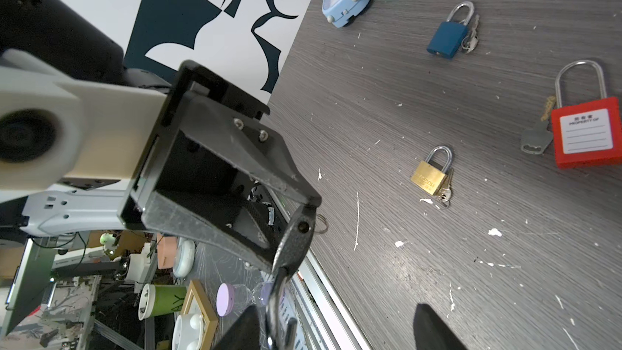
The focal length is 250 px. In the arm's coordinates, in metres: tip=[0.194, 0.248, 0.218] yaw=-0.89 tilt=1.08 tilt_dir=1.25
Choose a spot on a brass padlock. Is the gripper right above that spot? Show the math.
Brass padlock: pixel (429, 176)
Spot straight below the gripper: (336, 317)
Offset right in the picture ≈ -0.040 m (measured parallel to the ground, though from here the point appears right of the landing spot)
Offset up in the picture ≈ 0.115 m
Picture right, in the arm's axes = (cos(yaw), sin(yaw)) = (cos(-0.89), sin(-0.89)) = (0.629, -0.777)
Picture up, in the arm's axes = (-sin(yaw), cos(yaw)) = (0.777, 0.629)
Move = offset right · picture right + offset up · picture up = -0.040 · (0.629, -0.777) + 0.115 · (0.777, 0.629) = (0.064, 0.103) m
Target = tip + move = (0.194, 0.248) + (0.064, 0.103) = (0.258, 0.351) m
Length of the move = √(0.064² + 0.103²) = 0.121 m
Lined up (within 0.02 m)? 0.121 ≥ 0.02, so no
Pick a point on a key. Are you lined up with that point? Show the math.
Key: pixel (537, 136)
Spot straight below the gripper: (336, 317)
Offset right in the picture ≈ 0.064 m
Offset up in the picture ≈ 0.125 m
Picture right, in the arm's axes = (cos(yaw), sin(yaw)) = (cos(-0.89), sin(-0.89)) = (0.629, -0.777)
Picture up, in the arm's axes = (-sin(yaw), cos(yaw)) = (0.777, 0.629)
Move = offset right · picture right + offset up · picture up = 0.064 · (0.629, -0.777) + 0.125 · (0.777, 0.629) = (0.137, 0.029) m
Target = tip + move = (0.194, 0.248) + (0.137, 0.029) = (0.331, 0.277) m
Length of the move = √(0.137² + 0.029²) = 0.140 m
Lined up (within 0.02 m)? 0.140 ≥ 0.02, so no
